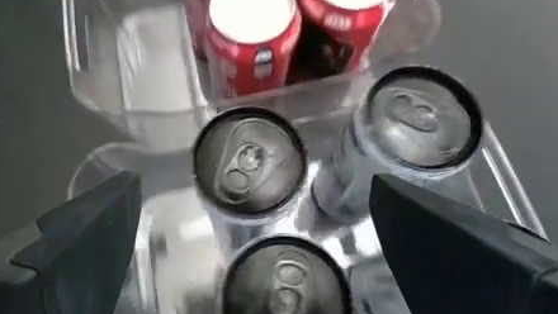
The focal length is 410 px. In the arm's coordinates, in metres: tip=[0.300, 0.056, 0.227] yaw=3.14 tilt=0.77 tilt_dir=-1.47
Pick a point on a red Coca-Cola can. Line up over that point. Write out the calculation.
Red Coca-Cola can: at (255, 15)
Going straight down, the gripper lands at: (261, 224)
Offset right in the image ≈ 0.002 m
Offset up in the image ≈ 0.132 m
Image right, in the arm's axes = (cos(yaw), sin(yaw)) = (cos(3.14), sin(3.14)) = (-1.000, 0.002)
Image up, in the arm's axes = (-sin(yaw), cos(yaw)) = (-0.002, -1.000)
Move = offset right × image right + offset up × image up = 0.002 × (-1.000, 0.002) + 0.132 × (-0.002, -1.000) = (-0.002, -0.132) m
Goal = tip + move = (0.300, 0.056) + (-0.002, -0.132) = (0.298, -0.076) m
Length of the move = √((-0.002)² + (-0.132)²) = 0.132 m
Lined up before moving (within 0.02 m)? 0.132 ≥ 0.02, so no
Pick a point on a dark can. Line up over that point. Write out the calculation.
Dark can: at (285, 299)
Going straight down, the gripper lands at: (261, 224)
Offset right in the image ≈ 0.008 m
Offset up in the image ≈ -0.030 m
Image right, in the arm's axes = (cos(yaw), sin(yaw)) = (cos(3.14), sin(3.14)) = (-1.000, 0.002)
Image up, in the arm's axes = (-sin(yaw), cos(yaw)) = (-0.002, -1.000)
Move = offset right × image right + offset up × image up = 0.008 × (-1.000, 0.002) + (-0.030) × (-0.002, -1.000) = (-0.008, 0.030) m
Goal = tip + move = (0.300, 0.056) + (-0.008, 0.030) = (0.292, 0.086) m
Length of the move = √((-0.008)² + 0.030²) = 0.031 m
Lined up before moving (within 0.02 m)? 0.031 ≥ 0.02, so no
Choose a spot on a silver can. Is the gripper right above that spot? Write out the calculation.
Silver can: at (415, 128)
Going straight down, the gripper lands at: (261, 224)
Offset right in the image ≈ 0.072 m
Offset up in the image ≈ 0.042 m
Image right, in the arm's axes = (cos(yaw), sin(yaw)) = (cos(3.14), sin(3.14)) = (-1.000, 0.002)
Image up, in the arm's axes = (-sin(yaw), cos(yaw)) = (-0.002, -1.000)
Move = offset right × image right + offset up × image up = 0.072 × (-1.000, 0.002) + 0.042 × (-0.002, -1.000) = (-0.072, -0.042) m
Goal = tip + move = (0.300, 0.056) + (-0.072, -0.042) = (0.228, 0.014) m
Length of the move = √((-0.072)² + (-0.042)²) = 0.083 m
Lined up (within 0.02 m)? 0.083 ≥ 0.02, so no
